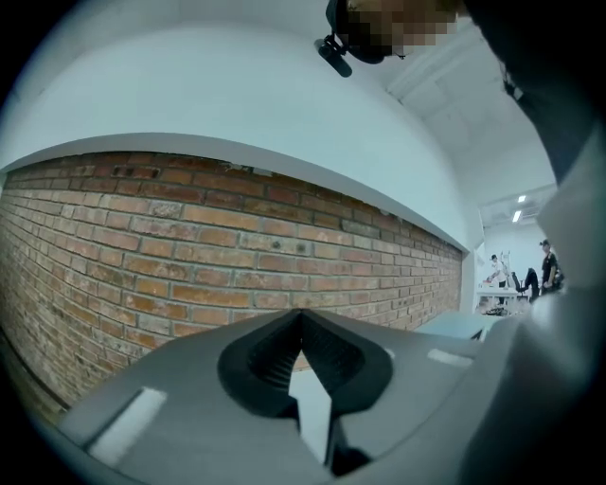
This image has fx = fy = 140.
point (274, 221) distance to camera	41.1 centimeters
point (421, 179) distance to camera	60.3 centimeters
point (252, 132) distance to camera	28.7 centimeters
point (238, 158) distance to camera	33.4 centimeters
point (317, 295) distance to camera	43.0 centimeters
point (387, 124) distance to camera	58.0 centimeters
Distance (point (274, 221), point (387, 124))	81.6 centimeters
